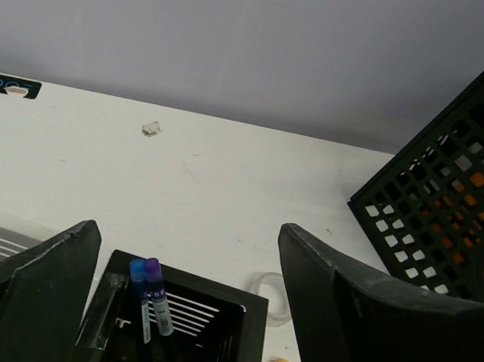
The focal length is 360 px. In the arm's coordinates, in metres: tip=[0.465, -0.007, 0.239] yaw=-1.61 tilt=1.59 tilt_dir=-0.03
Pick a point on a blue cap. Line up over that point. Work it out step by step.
Blue cap: at (137, 264)
Going straight down, the gripper lands at: (151, 311)
Error right in the image ≈ -0.013 m
Error up in the image ≈ 0.022 m
Image right, in the arm's axes = (cos(yaw), sin(yaw)) = (cos(-1.61), sin(-1.61)) = (-0.039, -0.999)
Image up, in the arm's axes = (-sin(yaw), cos(yaw)) = (0.999, -0.039)
Move = error right * image right + error up * image up = -0.013 * (-0.039, -0.999) + 0.022 * (0.999, -0.039) = (0.022, 0.012) m
New position = tip + move = (0.465, -0.007) + (0.022, 0.012) = (0.487, 0.005) m
Distance to move = sqrt(0.022^2 + 0.012^2) = 0.025 m
Lined up before the move (within 0.02 m)? 0.025 >= 0.02, so no
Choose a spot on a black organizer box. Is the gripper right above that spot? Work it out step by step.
Black organizer box: at (426, 210)
Going straight down, the gripper lands at: (151, 311)
Error right in the image ≈ 0.298 m
Error up in the image ≈ 0.158 m
Image right, in the arm's axes = (cos(yaw), sin(yaw)) = (cos(-1.61), sin(-1.61)) = (-0.039, -0.999)
Image up, in the arm's axes = (-sin(yaw), cos(yaw)) = (0.999, -0.039)
Move = error right * image right + error up * image up = 0.298 * (-0.039, -0.999) + 0.158 * (0.999, -0.039) = (0.146, -0.304) m
New position = tip + move = (0.465, -0.007) + (0.146, -0.304) = (0.611, -0.311) m
Distance to move = sqrt(0.146^2 + (-0.304)^2) = 0.337 m
Lined up (within 0.02 m)? 0.337 >= 0.02, so no
